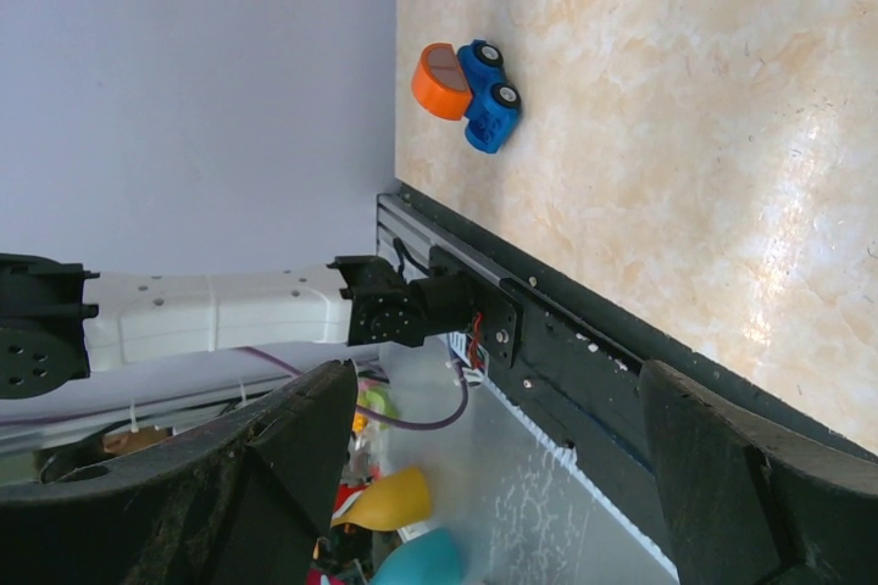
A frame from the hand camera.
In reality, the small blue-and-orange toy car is 4 inches wide.
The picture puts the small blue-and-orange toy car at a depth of 18 inches.
